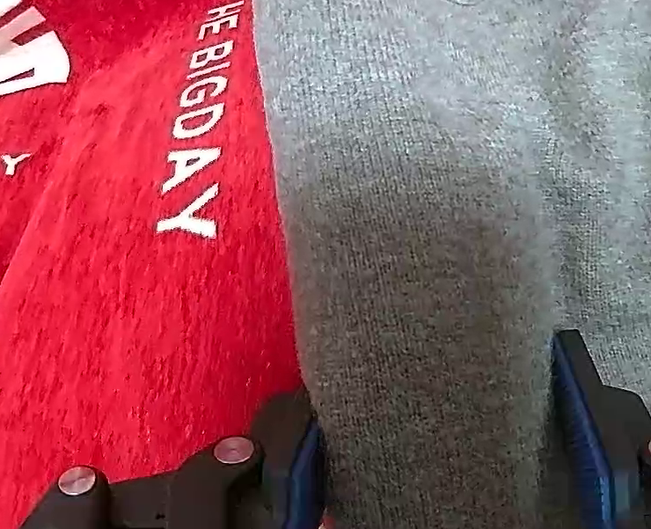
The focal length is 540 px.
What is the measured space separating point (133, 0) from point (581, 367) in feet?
1.524

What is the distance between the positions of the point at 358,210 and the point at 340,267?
11 millimetres

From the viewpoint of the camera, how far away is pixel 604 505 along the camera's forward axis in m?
0.065

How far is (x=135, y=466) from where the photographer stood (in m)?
0.193

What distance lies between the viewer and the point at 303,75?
11.2 cm

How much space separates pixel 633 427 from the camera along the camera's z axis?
75mm

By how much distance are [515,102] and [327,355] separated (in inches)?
3.16

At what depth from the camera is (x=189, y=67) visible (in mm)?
358

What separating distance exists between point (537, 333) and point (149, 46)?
0.426 metres

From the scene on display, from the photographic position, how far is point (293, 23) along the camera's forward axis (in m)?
0.119

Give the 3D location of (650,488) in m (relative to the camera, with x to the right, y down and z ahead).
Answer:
(0.045, 0.035, 0.064)

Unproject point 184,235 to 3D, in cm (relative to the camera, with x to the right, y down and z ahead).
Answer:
(-6.7, -1.2, 25.0)

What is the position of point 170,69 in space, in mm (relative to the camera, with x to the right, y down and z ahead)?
(-119, -135, 367)

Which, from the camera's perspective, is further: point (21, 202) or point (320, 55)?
point (21, 202)

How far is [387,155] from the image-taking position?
101 mm

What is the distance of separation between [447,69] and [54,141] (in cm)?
38.9

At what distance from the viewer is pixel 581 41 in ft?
0.424

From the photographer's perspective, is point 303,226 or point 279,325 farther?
point 279,325

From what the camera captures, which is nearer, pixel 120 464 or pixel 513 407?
pixel 513 407

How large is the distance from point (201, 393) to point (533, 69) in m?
0.161

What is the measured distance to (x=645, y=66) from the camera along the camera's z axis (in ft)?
0.387

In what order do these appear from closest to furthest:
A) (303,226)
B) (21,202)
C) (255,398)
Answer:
(303,226) < (255,398) < (21,202)

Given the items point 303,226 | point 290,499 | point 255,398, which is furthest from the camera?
point 255,398
